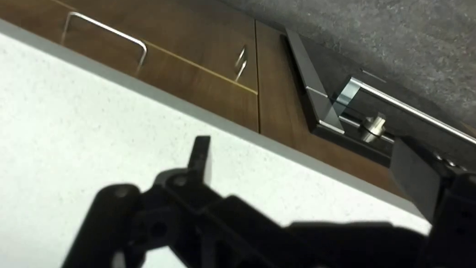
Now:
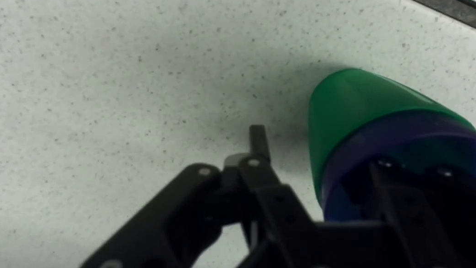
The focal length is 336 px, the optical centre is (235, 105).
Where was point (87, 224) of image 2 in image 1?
out of view
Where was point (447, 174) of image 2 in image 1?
on the gripper
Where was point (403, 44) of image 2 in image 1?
hidden
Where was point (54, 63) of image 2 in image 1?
hidden
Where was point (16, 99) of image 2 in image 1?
hidden
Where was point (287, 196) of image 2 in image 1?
on the gripper
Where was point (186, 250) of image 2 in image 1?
on the gripper
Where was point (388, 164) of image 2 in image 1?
on the gripper
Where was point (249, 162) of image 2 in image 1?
on the gripper
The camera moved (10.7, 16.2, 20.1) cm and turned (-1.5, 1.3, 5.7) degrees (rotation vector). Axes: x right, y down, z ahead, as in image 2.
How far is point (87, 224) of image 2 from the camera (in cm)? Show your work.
Same point in image 1: out of view, so can't triangulate
Depth ≈ 28.0 cm
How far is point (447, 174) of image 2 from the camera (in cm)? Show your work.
Same point in image 1: it moves with the camera, so can't triangulate
Depth ≈ 11.7 cm
